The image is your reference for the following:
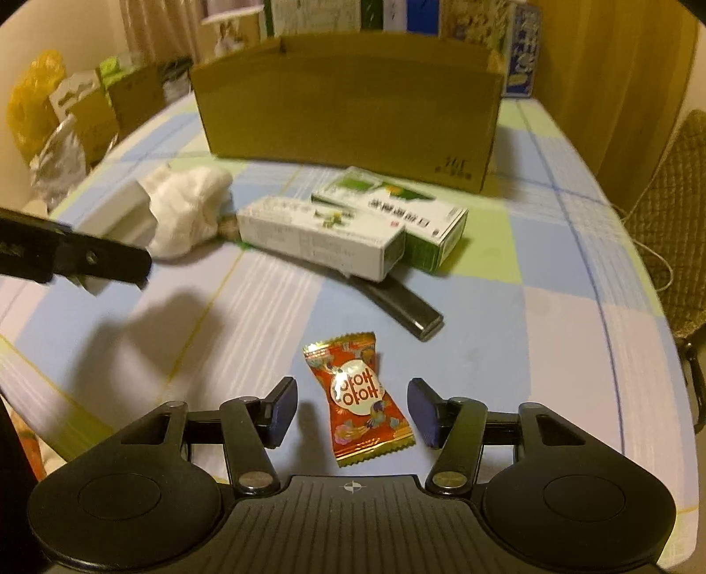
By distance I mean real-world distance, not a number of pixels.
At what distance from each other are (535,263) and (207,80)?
0.385 m

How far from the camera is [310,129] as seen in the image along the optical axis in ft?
1.003

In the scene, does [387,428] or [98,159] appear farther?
[98,159]

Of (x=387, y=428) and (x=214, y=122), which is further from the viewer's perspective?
(x=214, y=122)

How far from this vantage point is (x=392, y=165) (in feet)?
1.028

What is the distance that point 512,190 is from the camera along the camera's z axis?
0.313 meters

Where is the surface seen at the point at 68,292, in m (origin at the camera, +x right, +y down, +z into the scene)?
(-0.280, -0.012, 0.237)

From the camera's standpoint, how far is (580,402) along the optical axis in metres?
0.168

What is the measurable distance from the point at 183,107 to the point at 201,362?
2.056 feet

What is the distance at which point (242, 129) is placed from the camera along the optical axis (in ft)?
1.076

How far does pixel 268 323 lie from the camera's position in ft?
0.701

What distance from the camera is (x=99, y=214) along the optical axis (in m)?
0.117

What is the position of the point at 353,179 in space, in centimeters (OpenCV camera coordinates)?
(0.1, -10.6, 26.6)

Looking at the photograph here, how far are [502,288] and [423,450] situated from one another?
0.457ft

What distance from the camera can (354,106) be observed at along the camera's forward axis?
27.2 centimetres

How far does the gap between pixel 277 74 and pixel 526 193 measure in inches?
11.31

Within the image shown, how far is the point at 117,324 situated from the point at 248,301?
115 mm

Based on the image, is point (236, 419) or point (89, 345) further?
point (89, 345)

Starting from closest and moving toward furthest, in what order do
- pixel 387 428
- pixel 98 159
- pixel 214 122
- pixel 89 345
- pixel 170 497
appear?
pixel 170 497 → pixel 387 428 → pixel 89 345 → pixel 214 122 → pixel 98 159

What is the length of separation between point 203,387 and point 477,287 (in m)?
0.198

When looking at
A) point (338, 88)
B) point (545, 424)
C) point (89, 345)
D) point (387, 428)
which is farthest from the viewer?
point (338, 88)

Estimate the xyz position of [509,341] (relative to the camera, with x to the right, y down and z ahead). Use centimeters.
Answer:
(10.4, 2.4, 20.0)

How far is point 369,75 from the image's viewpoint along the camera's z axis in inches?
9.55
